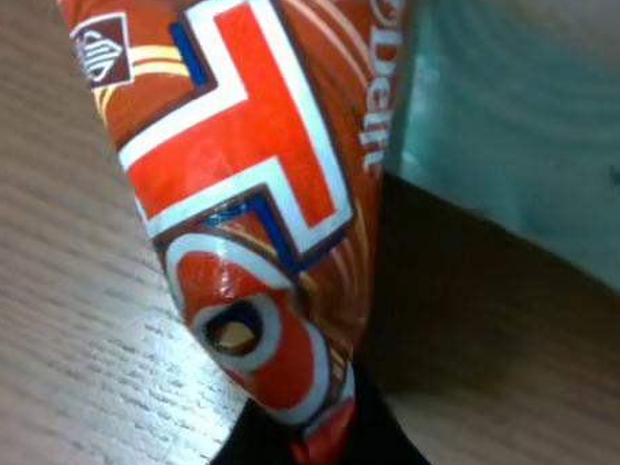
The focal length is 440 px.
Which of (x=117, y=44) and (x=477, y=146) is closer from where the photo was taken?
(x=117, y=44)

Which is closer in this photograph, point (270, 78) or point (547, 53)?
point (270, 78)

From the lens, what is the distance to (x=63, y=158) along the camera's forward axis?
3.65 inches

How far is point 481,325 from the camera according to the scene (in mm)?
94

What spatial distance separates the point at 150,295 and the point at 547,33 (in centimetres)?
9.5

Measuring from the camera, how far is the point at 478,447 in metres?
0.099

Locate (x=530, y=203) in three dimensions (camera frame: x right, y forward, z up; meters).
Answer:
(0.045, 0.090, 0.006)

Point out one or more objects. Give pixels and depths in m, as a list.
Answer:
- red snack packet (241, 195): 0.056 m

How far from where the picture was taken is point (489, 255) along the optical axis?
92 mm

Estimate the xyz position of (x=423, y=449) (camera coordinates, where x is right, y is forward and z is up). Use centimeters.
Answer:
(2.6, 10.0, -4.9)

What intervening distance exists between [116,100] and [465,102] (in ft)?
0.207

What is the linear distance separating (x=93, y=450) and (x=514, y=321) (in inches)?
4.04

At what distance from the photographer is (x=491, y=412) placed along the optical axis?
9.8cm

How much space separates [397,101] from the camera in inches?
3.39

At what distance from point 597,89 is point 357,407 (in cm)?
7.3

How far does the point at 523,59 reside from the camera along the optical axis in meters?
0.083

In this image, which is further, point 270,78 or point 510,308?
point 510,308

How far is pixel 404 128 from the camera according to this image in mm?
88
